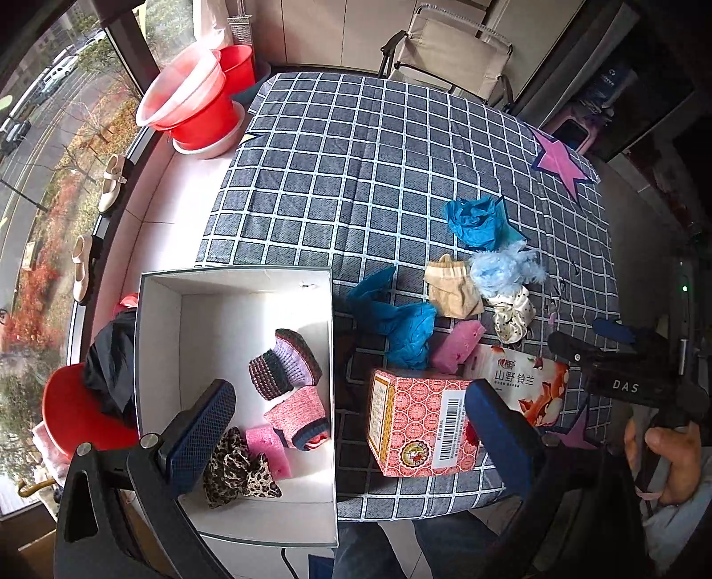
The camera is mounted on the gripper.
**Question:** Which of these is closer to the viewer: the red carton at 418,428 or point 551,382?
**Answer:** red carton at 418,428

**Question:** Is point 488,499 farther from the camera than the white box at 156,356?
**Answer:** yes

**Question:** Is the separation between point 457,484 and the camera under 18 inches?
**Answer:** yes

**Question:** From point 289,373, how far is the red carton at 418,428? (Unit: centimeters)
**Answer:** 15.1

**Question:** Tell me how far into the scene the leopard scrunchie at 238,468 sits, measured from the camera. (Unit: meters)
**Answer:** 0.251

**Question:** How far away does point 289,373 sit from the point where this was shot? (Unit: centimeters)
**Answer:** 27.7

